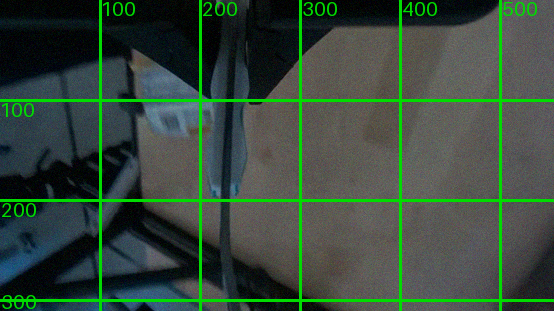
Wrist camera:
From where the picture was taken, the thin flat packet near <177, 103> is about 16 inches away.
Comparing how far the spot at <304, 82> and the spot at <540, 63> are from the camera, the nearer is the spot at <540, 63>.
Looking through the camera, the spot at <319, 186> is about 16 inches away.
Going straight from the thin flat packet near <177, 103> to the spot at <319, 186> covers 9 inches.
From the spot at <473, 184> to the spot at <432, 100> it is 4 inches.
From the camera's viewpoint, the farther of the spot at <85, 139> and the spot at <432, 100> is the spot at <85, 139>.
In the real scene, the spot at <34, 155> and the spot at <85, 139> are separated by 34 inches, point to point.
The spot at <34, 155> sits 100 inches from the camera.
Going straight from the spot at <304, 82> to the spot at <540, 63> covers 8 inches.
